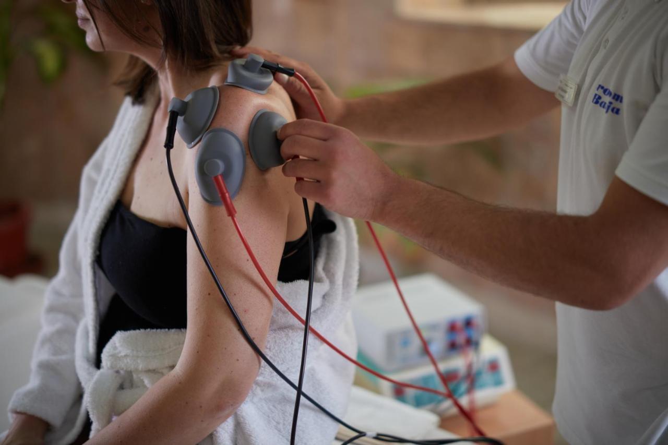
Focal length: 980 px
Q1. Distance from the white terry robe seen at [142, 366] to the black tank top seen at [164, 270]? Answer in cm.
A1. 11.5

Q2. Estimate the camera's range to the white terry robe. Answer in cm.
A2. 111.1

